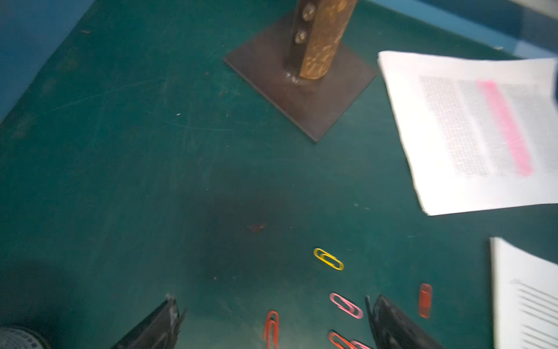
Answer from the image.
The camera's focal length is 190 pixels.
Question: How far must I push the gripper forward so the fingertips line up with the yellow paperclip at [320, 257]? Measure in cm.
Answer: 7.0 centimetres.

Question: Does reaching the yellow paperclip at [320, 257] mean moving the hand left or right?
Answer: Right.

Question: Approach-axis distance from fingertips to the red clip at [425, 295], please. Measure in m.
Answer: 0.059 metres.

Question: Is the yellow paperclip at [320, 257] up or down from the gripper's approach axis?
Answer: Down.

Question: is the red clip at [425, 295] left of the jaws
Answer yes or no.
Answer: No.

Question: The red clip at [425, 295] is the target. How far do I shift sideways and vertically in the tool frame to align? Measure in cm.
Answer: 14.1 centimetres to the right and 7.6 centimetres down.

